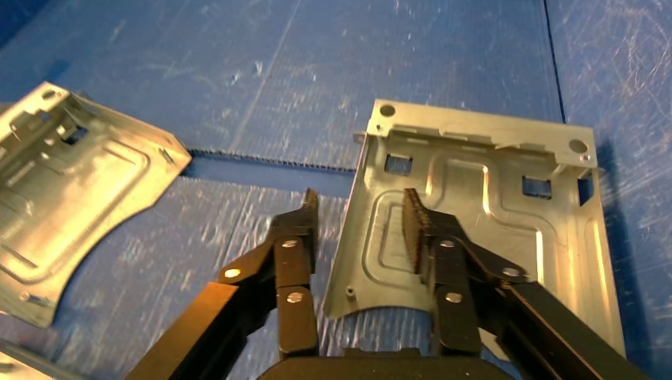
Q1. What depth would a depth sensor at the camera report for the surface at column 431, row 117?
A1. Around 18.2cm.

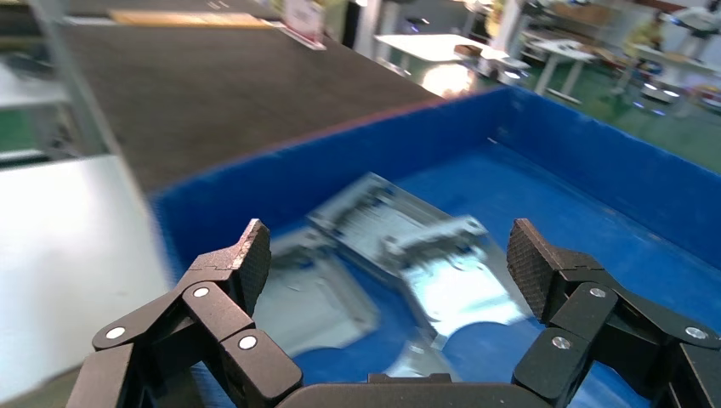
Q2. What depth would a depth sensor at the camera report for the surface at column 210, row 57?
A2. Around 92.4cm.

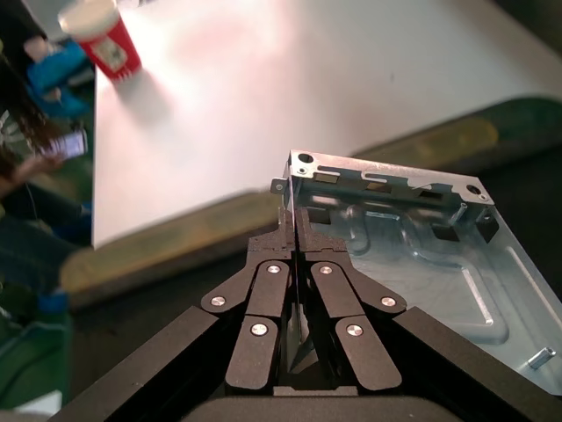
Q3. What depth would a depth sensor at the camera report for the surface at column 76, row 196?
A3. Around 194.8cm.

